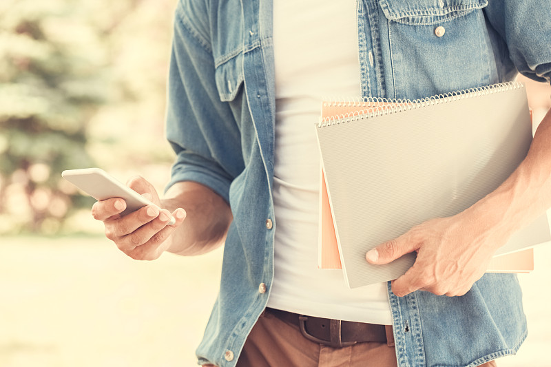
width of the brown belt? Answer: Around 1.4 in
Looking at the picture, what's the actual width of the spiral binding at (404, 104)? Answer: Around 0.5 in
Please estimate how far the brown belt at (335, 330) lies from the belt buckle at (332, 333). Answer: Around 0.3 in
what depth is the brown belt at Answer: Around 43.6 in
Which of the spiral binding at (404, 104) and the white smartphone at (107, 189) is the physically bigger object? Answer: The spiral binding
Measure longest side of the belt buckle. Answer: Around 3.2 in
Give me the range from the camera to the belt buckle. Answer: Around 43.7 in
